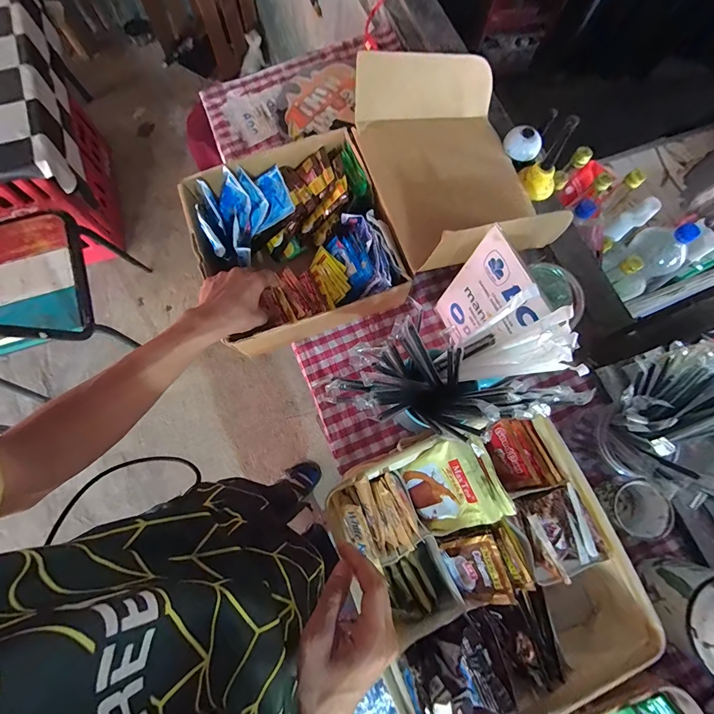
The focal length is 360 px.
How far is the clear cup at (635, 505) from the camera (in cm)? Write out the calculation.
Edges: (603, 509), (674, 509)
Physical span ~ 9.2 cm
Apparent span = 674 - 603 = 71 px
Distance from the camera = focal length * physical span / apparent span = 360 * 9.2 / 71 = 46.6 cm
